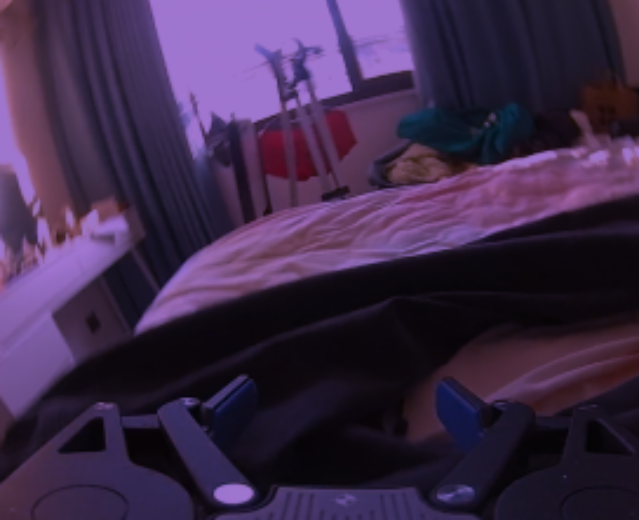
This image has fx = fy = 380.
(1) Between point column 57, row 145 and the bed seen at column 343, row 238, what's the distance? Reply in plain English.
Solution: It comes to 1.93 metres.
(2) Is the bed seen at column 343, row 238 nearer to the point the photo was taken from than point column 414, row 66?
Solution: yes
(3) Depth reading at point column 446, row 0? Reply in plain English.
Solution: I'd say 1.40 metres.
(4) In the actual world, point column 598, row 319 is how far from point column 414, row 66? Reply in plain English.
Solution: Straight line: 1.63 metres.
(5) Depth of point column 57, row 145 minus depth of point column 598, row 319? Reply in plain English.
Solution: by 1.41 metres
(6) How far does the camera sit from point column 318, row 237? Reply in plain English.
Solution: Approximately 0.58 metres.
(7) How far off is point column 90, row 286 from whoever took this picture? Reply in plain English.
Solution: Depth: 1.73 metres.
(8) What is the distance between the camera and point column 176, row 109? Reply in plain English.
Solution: Roughly 1.62 metres.
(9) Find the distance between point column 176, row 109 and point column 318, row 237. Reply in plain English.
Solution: Best guess: 1.42 metres.
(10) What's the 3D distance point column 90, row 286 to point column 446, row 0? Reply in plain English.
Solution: It's about 2.25 metres.
